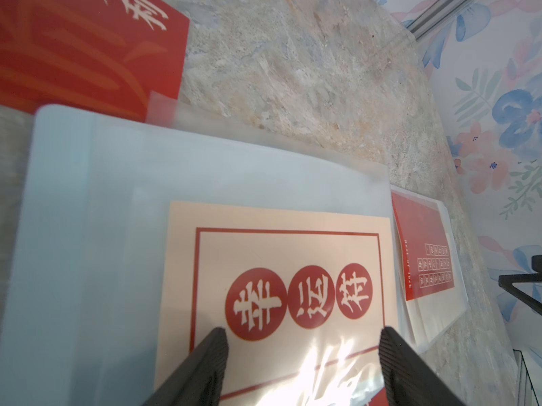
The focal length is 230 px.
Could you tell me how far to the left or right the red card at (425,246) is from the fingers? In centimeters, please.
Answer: 13.6 centimeters right to line up with the red card at (425,246).
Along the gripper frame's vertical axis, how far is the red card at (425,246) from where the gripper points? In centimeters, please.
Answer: The TCP, moving up or down in the gripper's frame to center on the red card at (425,246), needs to go 6.4 centimeters down.
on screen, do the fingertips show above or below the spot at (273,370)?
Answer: The fingertips appear above the spot at (273,370) in the frame.
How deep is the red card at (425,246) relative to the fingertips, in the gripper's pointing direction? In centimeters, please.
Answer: Roughly 14.6 centimeters ahead of the tips.
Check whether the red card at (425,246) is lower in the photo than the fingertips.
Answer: No.
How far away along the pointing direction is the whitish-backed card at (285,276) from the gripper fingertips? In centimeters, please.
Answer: 3.6 centimeters ahead.
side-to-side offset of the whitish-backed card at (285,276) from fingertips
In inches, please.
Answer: My estimate is 0.4 inches left.
